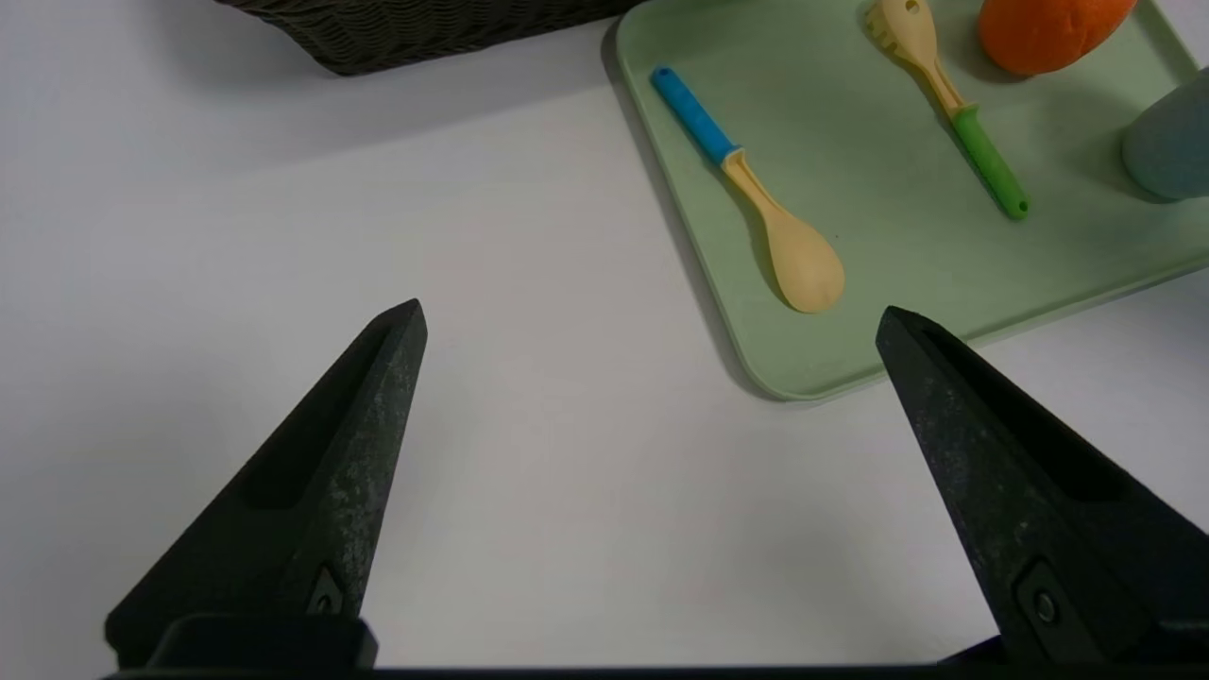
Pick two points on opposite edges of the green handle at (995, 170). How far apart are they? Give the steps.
Actual size ≈ 7.8 cm
Opposite edges: (961, 110), (1022, 219)
Size in the image = √((1022 − 961)² + (219 − 110)²) = 125 px
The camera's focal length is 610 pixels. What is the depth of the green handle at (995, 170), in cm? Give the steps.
Depth = focal length × actual size ÷ size in the image = 610 × 7.8 ÷ 125 = 38.1 cm
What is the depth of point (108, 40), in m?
0.362
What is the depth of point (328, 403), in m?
0.093
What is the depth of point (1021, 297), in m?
0.361
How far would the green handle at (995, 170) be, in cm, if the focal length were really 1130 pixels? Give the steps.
Depth = focal length × actual size ÷ size in the image = 1130 × 7.8 ÷ 125 = 70.5 cm
